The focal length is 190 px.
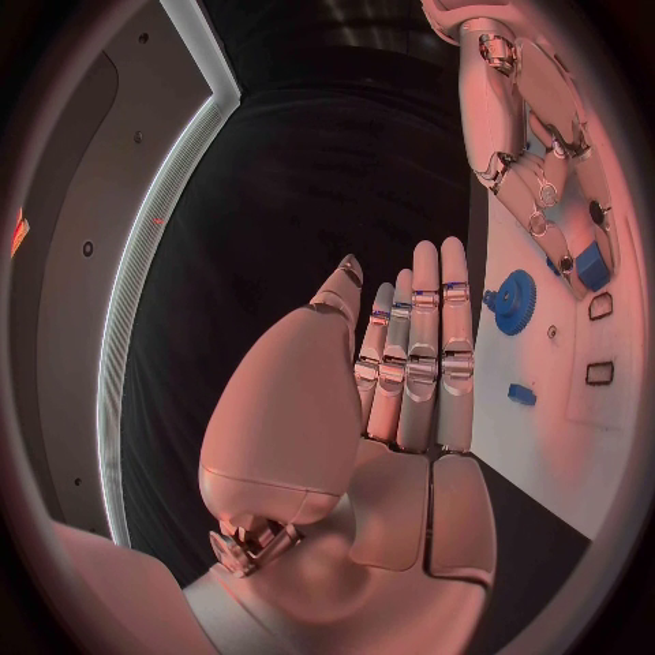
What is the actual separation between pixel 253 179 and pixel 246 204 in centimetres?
12.2

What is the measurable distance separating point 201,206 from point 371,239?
0.900 metres

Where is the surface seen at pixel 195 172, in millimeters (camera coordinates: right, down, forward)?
(-907, -845, 897)

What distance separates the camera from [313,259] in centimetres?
55.6

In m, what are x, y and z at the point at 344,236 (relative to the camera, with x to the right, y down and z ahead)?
(0.043, -0.226, 0.548)

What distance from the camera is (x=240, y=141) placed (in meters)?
0.824

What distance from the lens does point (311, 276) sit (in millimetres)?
547

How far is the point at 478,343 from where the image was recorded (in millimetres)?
207

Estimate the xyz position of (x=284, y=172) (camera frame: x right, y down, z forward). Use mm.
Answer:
(-190, -521, 664)

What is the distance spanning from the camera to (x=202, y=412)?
55.3 cm

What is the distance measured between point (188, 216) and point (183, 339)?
0.587 metres

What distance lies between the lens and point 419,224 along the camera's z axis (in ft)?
1.678

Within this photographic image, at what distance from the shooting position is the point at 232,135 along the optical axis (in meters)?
0.874

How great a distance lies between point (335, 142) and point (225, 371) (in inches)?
32.72

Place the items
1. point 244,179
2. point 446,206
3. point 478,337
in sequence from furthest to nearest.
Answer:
point 244,179
point 446,206
point 478,337

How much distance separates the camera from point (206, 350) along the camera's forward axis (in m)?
0.591

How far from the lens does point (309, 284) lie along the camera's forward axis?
0.545 meters

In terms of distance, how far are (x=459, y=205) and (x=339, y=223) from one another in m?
0.427

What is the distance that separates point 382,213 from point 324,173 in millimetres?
270

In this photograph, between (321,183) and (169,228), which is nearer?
(321,183)

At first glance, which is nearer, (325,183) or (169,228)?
(325,183)

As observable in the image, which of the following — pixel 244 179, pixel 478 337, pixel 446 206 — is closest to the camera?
pixel 478 337
